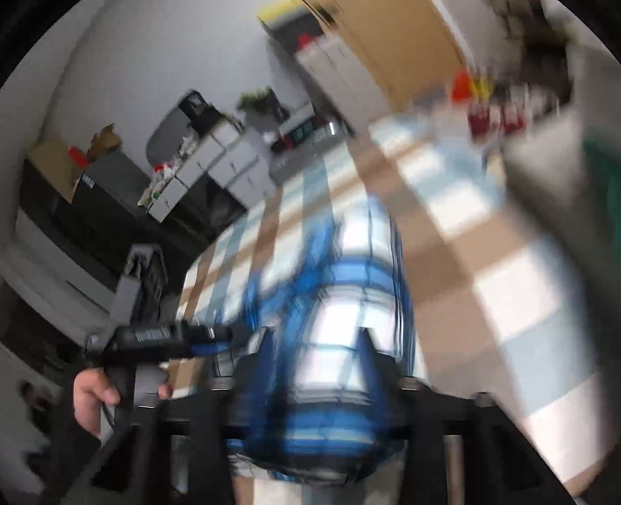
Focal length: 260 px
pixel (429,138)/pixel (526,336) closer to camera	pixel (526,336)
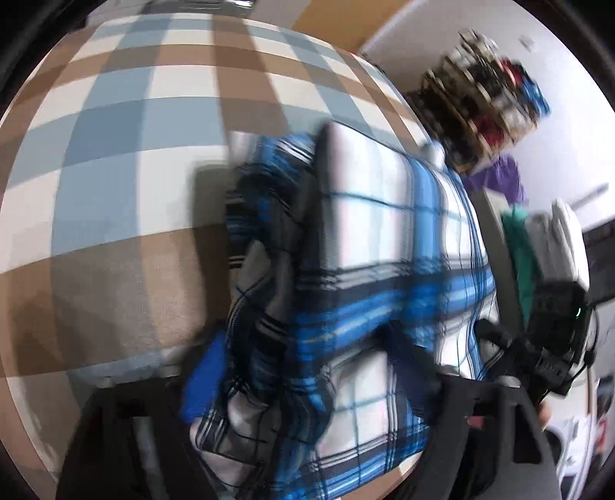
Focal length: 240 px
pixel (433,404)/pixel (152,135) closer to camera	pixel (433,404)
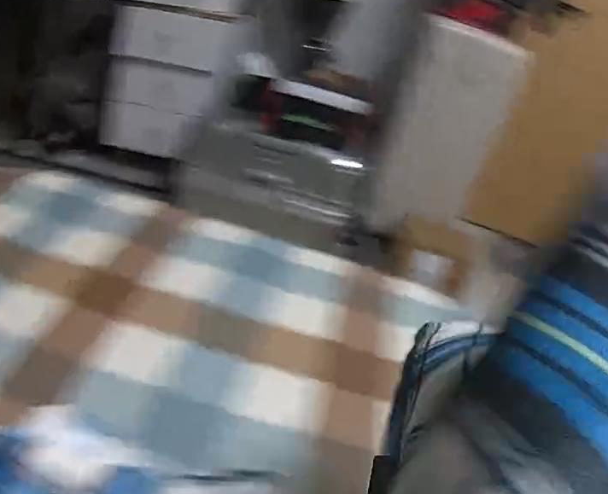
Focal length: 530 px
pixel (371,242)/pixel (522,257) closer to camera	pixel (371,242)
